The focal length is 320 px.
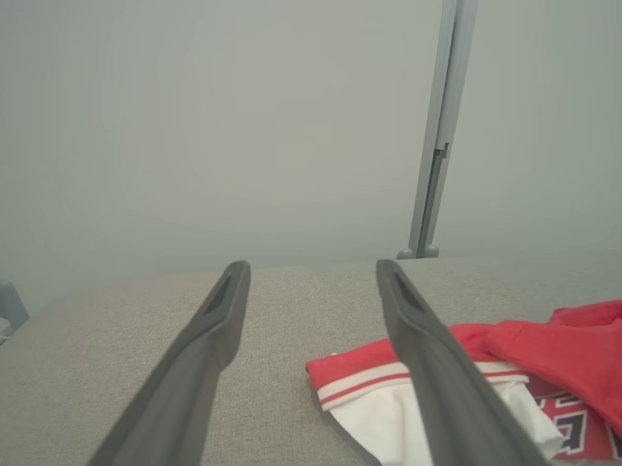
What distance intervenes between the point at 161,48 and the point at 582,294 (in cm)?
77.5

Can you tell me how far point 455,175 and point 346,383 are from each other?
665 mm

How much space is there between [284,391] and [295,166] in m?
0.513

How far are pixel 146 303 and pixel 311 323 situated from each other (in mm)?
221

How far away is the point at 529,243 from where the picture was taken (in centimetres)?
86.1

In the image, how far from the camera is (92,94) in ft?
1.944

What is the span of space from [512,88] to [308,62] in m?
0.456

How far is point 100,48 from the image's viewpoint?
0.566 m

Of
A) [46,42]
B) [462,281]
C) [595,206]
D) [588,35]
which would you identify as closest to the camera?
[462,281]

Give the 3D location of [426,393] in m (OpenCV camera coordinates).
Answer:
(0.026, 0.036, 0.068)

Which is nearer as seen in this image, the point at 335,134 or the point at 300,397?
the point at 300,397

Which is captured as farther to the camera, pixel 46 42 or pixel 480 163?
pixel 480 163

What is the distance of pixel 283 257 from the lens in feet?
2.559

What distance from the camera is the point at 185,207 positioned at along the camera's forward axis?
702 mm

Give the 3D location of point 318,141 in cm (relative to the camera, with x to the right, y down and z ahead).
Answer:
(1.6, -19.5, 68.5)

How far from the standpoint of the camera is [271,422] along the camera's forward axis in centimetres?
24.5

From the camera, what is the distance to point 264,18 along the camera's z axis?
0.584m

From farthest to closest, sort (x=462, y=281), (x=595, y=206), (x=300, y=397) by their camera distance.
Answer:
(x=595, y=206) → (x=462, y=281) → (x=300, y=397)

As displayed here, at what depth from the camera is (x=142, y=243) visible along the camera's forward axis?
28.35 inches

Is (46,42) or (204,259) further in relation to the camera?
(204,259)

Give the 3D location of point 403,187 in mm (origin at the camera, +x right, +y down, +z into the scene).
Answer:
(219, -108, 753)

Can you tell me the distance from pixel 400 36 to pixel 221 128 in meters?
0.395

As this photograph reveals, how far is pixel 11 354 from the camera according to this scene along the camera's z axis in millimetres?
338
